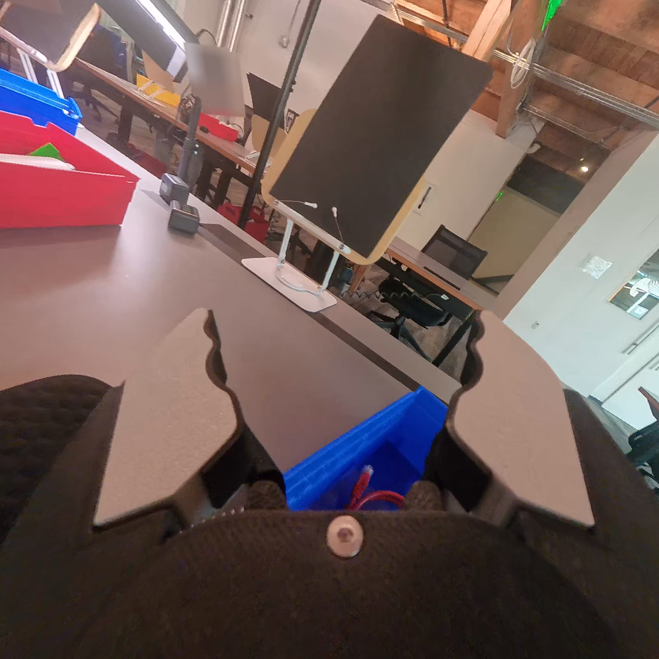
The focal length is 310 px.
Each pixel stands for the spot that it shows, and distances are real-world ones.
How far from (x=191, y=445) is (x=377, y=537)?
4.4cm

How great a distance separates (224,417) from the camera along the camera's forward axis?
0.250 feet

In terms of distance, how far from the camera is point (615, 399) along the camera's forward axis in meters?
4.033

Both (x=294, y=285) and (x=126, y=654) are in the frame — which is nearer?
(x=126, y=654)

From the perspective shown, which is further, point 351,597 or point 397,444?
point 397,444

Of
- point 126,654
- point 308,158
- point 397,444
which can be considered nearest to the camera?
point 126,654

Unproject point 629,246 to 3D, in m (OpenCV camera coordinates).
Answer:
(3.686, -1.019, 3.592)

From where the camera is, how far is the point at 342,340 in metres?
0.671

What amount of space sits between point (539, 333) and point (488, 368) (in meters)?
5.088

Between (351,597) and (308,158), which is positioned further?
(308,158)

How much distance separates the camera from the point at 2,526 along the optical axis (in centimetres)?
21.1

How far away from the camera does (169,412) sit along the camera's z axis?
7.8 centimetres

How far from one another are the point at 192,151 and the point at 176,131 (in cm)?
190.6

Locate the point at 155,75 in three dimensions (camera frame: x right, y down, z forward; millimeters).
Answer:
(-1377, -2019, 2490)

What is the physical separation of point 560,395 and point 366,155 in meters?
0.690

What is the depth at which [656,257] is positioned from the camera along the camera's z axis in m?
3.500

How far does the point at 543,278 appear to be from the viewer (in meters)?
4.082

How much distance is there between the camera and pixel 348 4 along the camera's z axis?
4.181 meters

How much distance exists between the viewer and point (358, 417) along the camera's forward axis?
487 millimetres

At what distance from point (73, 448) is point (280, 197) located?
2.380 feet

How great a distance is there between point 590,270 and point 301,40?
427.4cm

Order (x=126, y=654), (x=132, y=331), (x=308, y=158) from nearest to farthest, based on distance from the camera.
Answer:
(x=126, y=654)
(x=132, y=331)
(x=308, y=158)

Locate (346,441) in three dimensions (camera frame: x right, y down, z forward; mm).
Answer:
(17, 108, 299)
